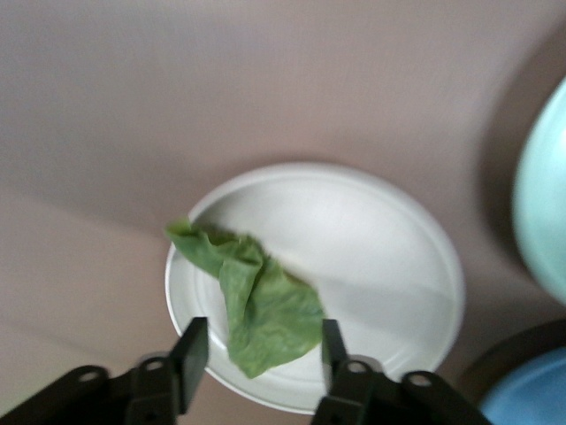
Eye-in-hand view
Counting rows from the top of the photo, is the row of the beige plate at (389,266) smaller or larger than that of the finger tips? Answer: The row number is smaller for the beige plate at (389,266).
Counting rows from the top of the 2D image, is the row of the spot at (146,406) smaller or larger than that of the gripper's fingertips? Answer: The row number is larger for the spot at (146,406).
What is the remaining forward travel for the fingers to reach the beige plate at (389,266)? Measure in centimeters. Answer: I'd say 6.4 centimeters.
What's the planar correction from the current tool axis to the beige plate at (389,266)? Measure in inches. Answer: Aligning the claw with the beige plate at (389,266) in the tool frame takes 3.1 inches right and 0.9 inches up.
